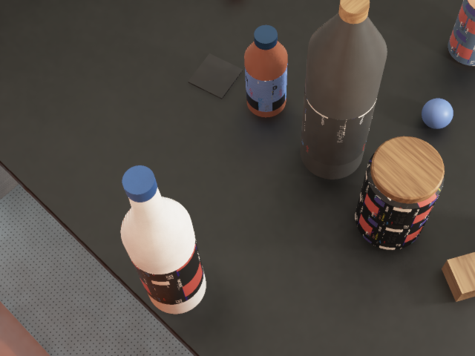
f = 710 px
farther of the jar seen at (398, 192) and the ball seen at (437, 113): The ball
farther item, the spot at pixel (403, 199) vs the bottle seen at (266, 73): The bottle seen at (266, 73)
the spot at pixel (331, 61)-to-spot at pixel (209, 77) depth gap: 30 centimeters
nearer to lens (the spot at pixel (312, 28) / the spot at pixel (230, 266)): The spot at pixel (230, 266)
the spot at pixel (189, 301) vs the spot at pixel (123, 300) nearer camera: The spot at pixel (189, 301)
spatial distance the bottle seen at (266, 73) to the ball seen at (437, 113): 25 centimeters
